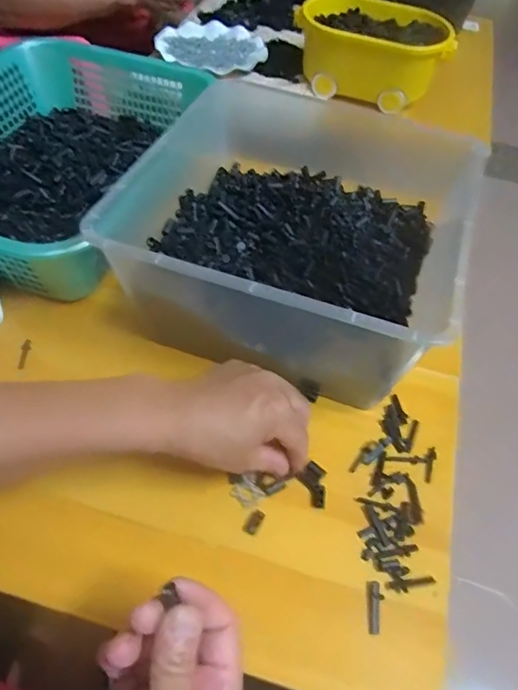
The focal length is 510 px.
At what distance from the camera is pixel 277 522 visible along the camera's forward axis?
0.41 m

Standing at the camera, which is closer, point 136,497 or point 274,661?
point 274,661

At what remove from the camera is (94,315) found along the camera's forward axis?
0.52 metres

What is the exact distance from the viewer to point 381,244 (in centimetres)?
54.0

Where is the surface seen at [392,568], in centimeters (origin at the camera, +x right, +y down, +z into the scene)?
(10.3, 17.3, 38.8)

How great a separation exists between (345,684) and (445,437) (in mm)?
222

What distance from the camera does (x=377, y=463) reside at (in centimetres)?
44.3

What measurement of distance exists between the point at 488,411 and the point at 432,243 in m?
1.07

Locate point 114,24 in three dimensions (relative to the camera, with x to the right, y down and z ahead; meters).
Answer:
(-0.292, -0.646, 1.029)

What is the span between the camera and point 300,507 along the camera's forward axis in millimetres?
416

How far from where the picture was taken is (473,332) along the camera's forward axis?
5.070 feet

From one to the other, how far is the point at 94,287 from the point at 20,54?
0.38 m

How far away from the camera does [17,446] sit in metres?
0.32

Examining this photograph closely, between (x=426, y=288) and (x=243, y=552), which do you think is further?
(x=426, y=288)

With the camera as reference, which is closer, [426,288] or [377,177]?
[426,288]

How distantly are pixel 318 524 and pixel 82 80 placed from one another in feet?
2.26

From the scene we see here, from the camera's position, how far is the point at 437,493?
1.410 ft

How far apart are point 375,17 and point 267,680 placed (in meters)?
0.95

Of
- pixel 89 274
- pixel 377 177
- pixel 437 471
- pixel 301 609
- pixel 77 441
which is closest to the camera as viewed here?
pixel 77 441

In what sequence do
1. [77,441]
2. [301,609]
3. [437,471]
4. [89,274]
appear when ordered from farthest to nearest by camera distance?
[89,274] → [437,471] → [301,609] → [77,441]

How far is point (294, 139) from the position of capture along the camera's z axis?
72.1cm

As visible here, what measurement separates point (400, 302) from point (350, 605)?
0.929ft

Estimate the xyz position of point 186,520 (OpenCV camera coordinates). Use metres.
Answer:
(-0.058, 0.140, 0.402)
